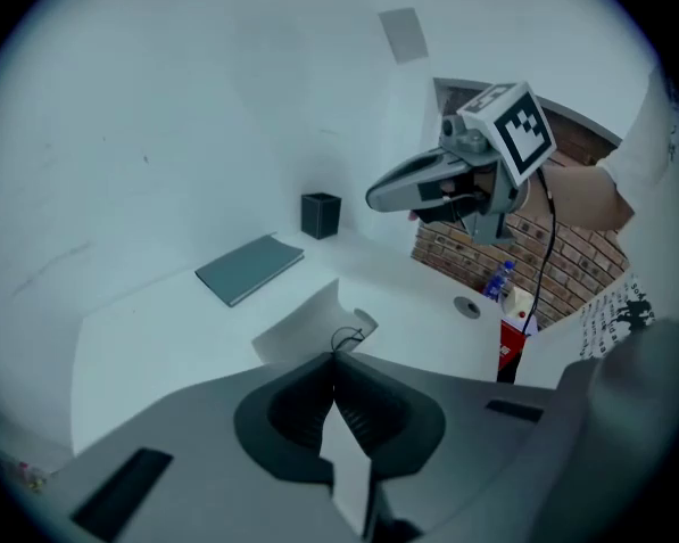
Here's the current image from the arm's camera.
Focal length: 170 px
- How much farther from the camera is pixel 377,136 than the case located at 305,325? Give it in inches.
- 13.6 in
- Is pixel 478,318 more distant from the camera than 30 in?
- no
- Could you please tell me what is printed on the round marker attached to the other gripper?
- The marker is actually square-shaped.
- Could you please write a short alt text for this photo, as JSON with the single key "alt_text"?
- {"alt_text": "A wrist-level view of a gripper over a white desk holding a few items, with another hand-held gripper raised on the right."}
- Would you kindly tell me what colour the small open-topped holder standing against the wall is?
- The small holder is black.
